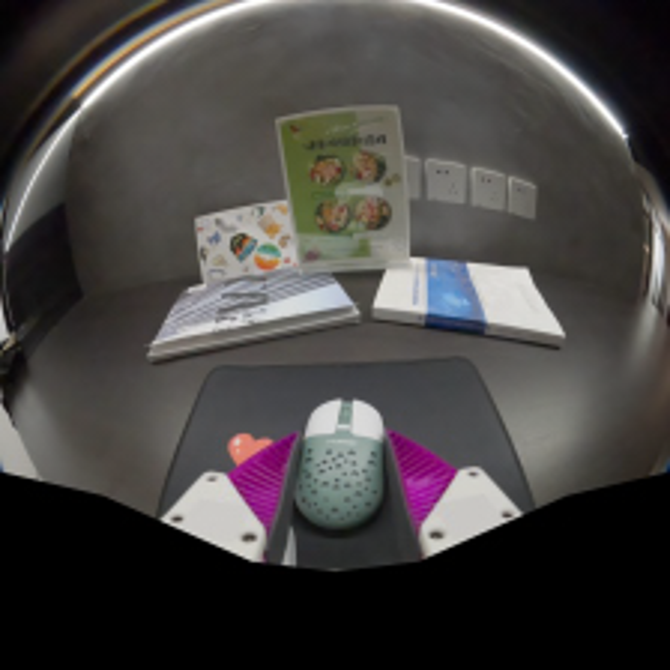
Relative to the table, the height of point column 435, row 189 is 7 inches.
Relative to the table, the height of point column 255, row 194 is 7 inches.
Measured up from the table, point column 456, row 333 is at 0 inches.
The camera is 7 inches above the table.
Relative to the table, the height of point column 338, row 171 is 8 inches.
